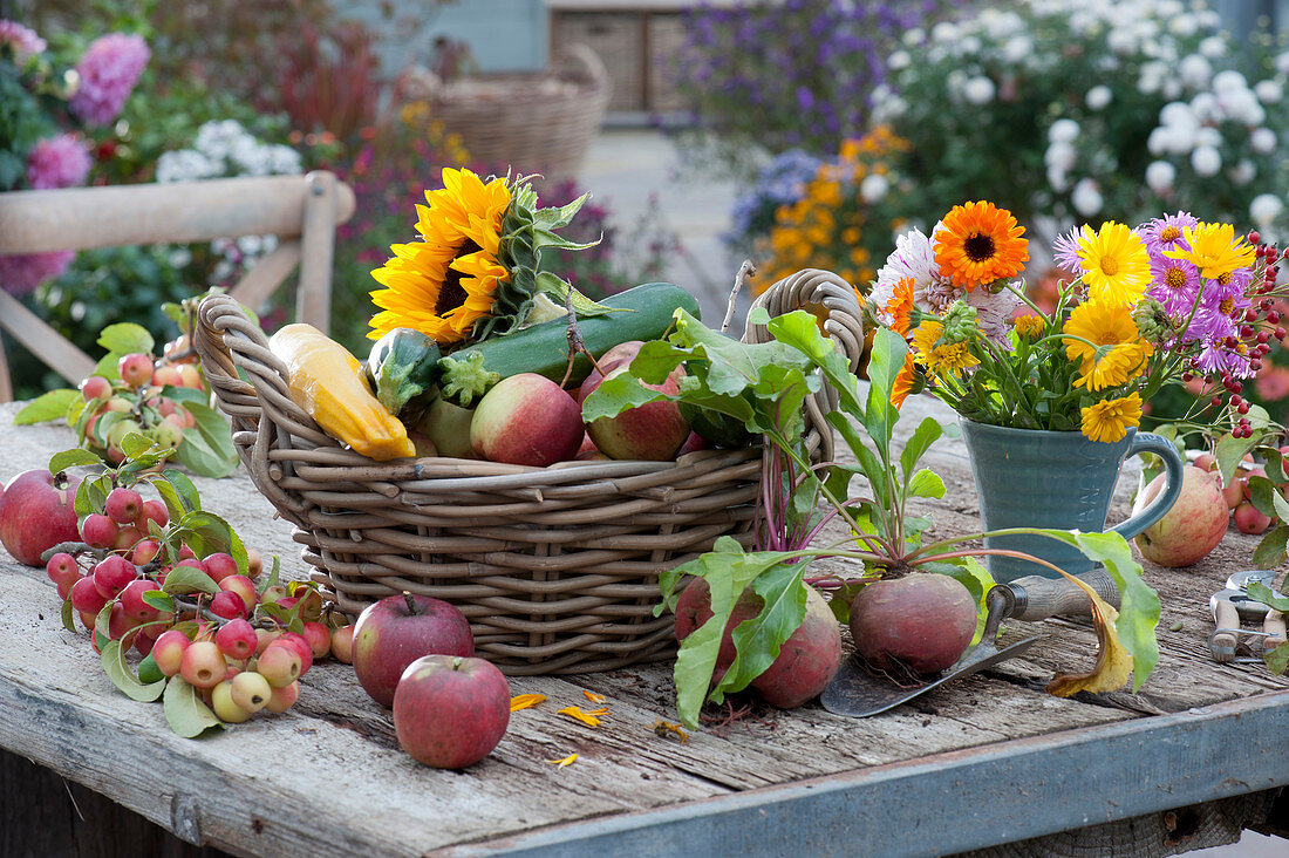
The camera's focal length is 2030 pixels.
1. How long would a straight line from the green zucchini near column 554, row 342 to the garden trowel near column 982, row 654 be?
Straight line: 0.34m.
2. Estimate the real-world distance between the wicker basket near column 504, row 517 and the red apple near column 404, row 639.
They're about 0.09m apart.
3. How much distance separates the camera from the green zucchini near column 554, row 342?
The camera is 1.32m from the green zucchini near column 554, row 342.
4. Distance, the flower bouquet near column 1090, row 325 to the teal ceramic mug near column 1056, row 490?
That's roughly 0.12m.
